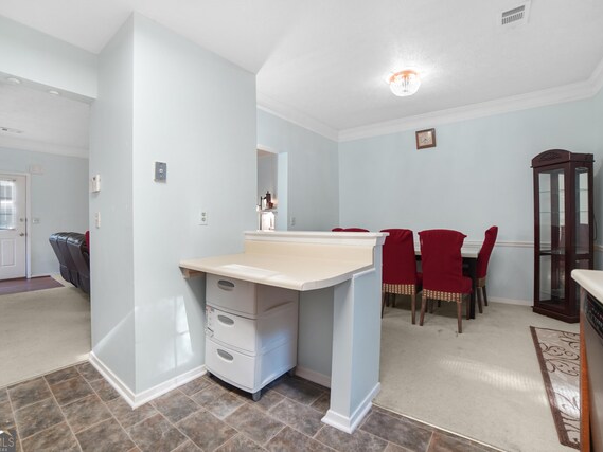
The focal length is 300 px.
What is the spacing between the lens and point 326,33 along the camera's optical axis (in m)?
2.25

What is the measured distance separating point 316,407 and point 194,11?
248cm

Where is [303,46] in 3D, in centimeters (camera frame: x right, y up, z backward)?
(1, 147, -240)

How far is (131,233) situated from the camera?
1.69m

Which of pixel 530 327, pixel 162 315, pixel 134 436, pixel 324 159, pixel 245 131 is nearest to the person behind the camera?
pixel 134 436

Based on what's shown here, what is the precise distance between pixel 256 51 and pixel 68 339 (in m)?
2.90

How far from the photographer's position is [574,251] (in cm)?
316

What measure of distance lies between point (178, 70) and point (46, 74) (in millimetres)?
834

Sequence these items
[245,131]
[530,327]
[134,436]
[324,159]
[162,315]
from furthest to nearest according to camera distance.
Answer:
1. [324,159]
2. [530,327]
3. [245,131]
4. [162,315]
5. [134,436]

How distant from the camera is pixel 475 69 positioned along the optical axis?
2.96m

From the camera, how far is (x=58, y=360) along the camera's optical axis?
2.11 metres

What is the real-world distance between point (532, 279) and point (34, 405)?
476 centimetres

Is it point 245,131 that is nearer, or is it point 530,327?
point 245,131

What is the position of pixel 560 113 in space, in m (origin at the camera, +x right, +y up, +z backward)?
(2.93, 1.28, -3.51)

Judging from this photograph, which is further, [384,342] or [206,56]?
[384,342]

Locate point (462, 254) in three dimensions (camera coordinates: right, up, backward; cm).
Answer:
(168, -30, -318)

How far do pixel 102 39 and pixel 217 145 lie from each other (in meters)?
1.01

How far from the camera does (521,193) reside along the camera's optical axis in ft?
12.1

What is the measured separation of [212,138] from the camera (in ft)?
7.03

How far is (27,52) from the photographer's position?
176cm

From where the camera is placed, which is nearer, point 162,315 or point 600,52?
point 162,315

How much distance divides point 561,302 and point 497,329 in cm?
98

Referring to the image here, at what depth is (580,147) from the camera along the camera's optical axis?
3447 mm
